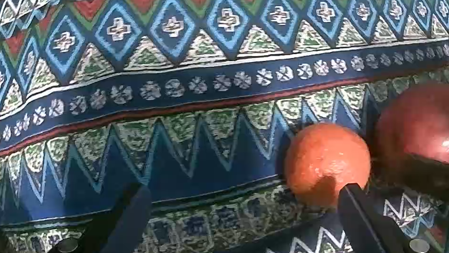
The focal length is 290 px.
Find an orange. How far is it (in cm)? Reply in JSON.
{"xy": [327, 157], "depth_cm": 13.4}
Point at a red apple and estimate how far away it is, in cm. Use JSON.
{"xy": [430, 120], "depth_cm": 13.1}
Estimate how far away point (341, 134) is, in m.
0.142
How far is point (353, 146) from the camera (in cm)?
13.8
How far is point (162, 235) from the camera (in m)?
0.133
